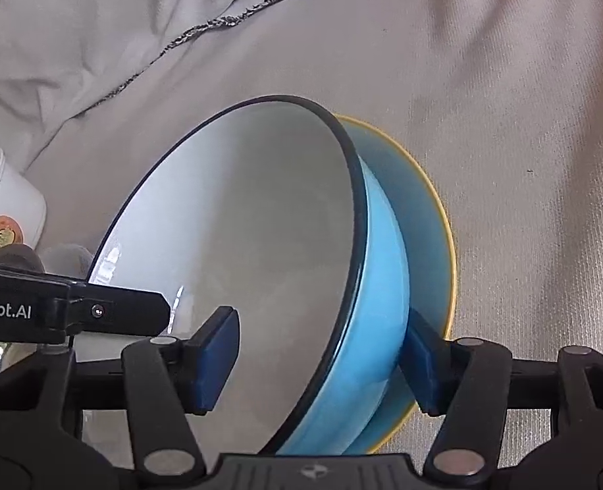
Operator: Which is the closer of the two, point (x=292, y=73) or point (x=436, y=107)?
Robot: It looks like point (x=436, y=107) is nearer.
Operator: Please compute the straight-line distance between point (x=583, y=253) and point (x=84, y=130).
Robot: It's about 50.4 cm.
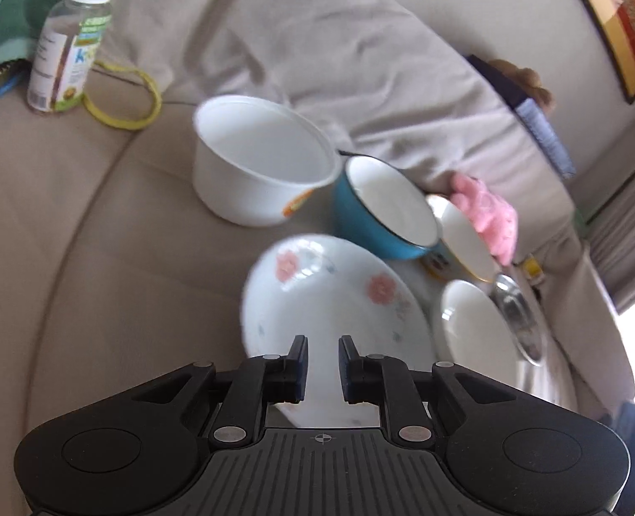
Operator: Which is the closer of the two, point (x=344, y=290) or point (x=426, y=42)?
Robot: It looks like point (x=344, y=290) is nearer.
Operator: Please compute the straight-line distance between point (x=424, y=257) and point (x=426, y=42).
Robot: It's about 35.9 cm.
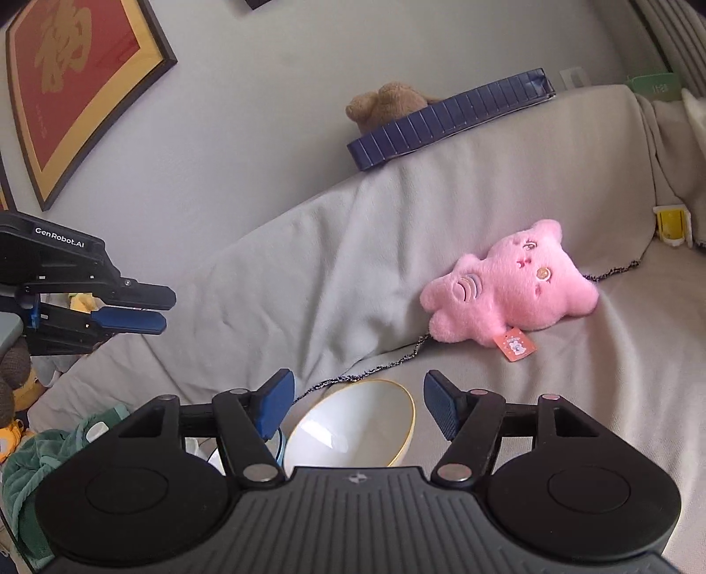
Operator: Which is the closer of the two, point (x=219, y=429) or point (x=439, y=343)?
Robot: It looks like point (x=219, y=429) is nearer.
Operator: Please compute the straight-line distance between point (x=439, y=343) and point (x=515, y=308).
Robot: It's about 13.6 cm.
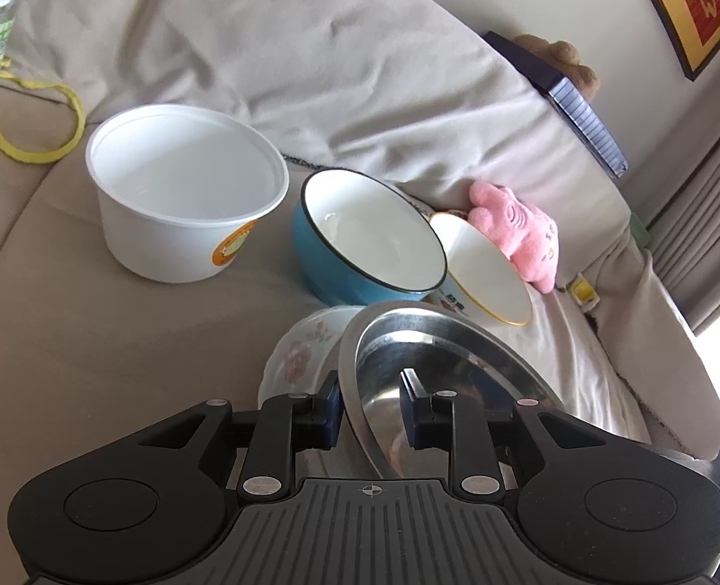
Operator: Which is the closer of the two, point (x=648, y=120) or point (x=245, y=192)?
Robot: It looks like point (x=245, y=192) is nearer.
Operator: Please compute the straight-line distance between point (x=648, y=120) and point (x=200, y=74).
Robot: It's about 125.9 cm.
